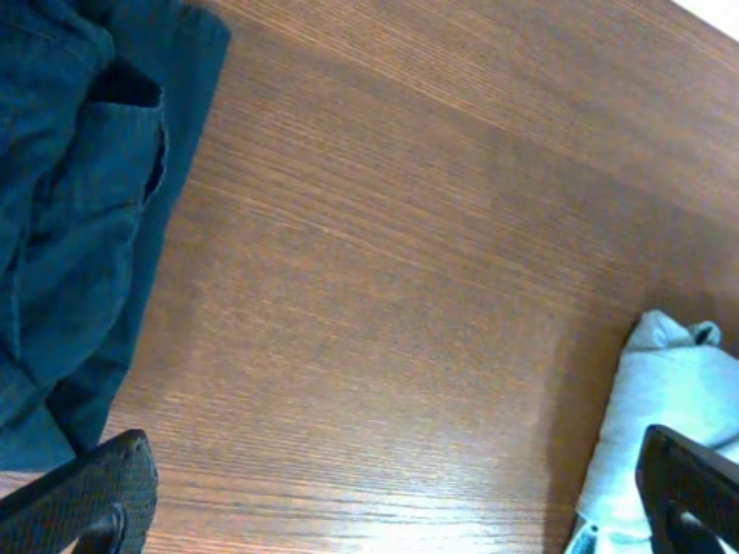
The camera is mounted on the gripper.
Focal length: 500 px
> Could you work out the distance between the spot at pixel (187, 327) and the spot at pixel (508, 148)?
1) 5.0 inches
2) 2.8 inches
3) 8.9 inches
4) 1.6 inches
3
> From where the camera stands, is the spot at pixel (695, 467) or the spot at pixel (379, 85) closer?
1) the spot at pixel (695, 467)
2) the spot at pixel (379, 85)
1
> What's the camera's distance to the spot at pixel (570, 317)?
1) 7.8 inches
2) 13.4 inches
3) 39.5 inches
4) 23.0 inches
2
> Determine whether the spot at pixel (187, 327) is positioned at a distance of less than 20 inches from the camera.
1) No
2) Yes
2
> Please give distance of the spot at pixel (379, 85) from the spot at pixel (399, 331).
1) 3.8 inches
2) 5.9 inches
2
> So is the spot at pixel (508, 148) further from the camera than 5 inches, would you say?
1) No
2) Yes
2
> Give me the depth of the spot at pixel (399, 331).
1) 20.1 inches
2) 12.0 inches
2
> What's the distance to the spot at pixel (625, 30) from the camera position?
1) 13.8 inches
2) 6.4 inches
1
